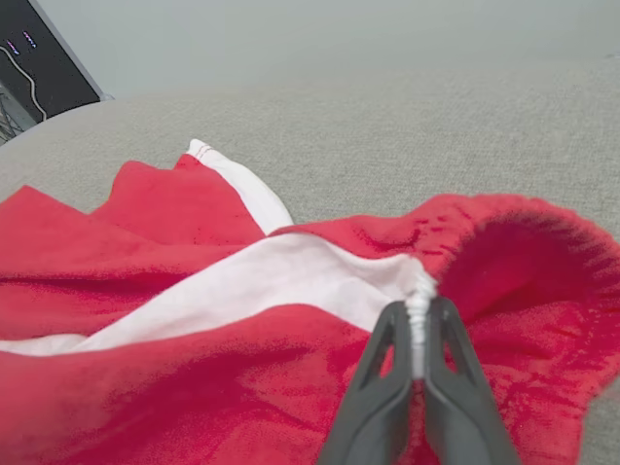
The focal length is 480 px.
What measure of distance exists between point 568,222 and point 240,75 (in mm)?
821

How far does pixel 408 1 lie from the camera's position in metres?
0.606

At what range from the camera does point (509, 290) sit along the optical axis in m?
0.113

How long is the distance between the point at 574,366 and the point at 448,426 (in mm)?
54

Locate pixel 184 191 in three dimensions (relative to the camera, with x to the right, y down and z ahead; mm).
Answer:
(-58, -19, 248)

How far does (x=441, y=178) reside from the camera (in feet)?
0.710

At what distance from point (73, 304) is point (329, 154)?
5.58 inches

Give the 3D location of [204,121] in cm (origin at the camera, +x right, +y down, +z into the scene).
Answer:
(-7.8, -8.4, 39.9)

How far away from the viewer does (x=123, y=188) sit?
0.883 ft

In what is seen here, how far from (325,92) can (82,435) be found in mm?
284

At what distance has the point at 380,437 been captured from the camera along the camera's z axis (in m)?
0.067

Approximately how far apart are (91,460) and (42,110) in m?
1.949

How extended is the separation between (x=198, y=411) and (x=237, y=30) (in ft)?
2.471

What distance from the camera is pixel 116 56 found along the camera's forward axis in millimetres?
1003

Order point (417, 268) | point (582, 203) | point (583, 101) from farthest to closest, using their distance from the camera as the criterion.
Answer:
1. point (583, 101)
2. point (582, 203)
3. point (417, 268)

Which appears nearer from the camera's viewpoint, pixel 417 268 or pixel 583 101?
pixel 417 268

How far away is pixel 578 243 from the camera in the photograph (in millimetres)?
99

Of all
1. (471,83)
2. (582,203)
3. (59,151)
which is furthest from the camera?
(59,151)

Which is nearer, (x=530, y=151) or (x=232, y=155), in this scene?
(x=530, y=151)

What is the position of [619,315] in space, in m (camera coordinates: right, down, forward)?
(0.073, 0.019, 0.101)

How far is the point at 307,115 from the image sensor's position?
1.096 ft

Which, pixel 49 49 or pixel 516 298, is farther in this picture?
pixel 49 49

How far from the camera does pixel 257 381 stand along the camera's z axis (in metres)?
0.135
